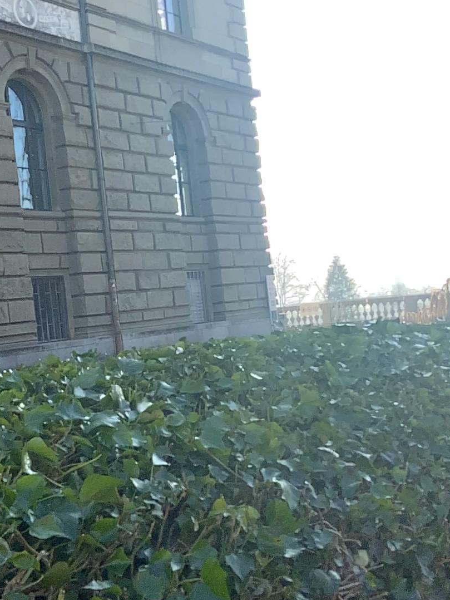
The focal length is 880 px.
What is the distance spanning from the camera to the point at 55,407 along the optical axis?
4.76ft

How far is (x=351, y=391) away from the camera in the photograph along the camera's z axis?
91.3 inches

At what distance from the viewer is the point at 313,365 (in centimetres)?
250

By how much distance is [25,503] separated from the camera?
1.11 metres

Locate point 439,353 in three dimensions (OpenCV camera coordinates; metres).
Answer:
(0.73, 0.18, 3.06)

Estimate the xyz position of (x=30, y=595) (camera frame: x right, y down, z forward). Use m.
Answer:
(-0.23, 0.35, 1.03)

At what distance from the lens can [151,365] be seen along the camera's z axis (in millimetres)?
2039

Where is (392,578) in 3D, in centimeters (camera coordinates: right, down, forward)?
(30, 51, 162)

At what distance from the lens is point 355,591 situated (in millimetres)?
1492

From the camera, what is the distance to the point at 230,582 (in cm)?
135

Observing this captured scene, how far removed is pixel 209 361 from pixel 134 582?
3.63 ft

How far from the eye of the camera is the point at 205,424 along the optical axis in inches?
65.1

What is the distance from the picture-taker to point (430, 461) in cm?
209
